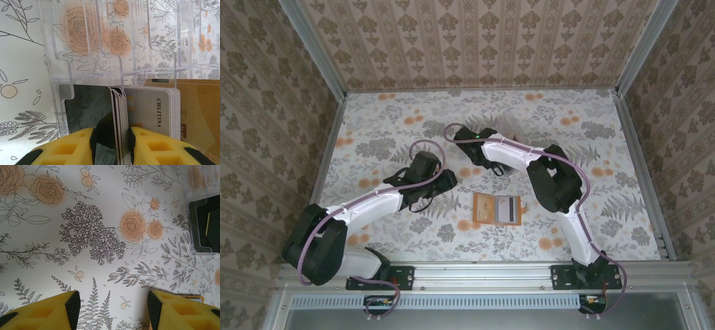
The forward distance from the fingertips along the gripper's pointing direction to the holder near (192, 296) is 11.1 centimeters.
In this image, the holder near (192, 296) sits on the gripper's right.
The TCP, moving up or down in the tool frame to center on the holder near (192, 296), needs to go 11.4 centimeters down.
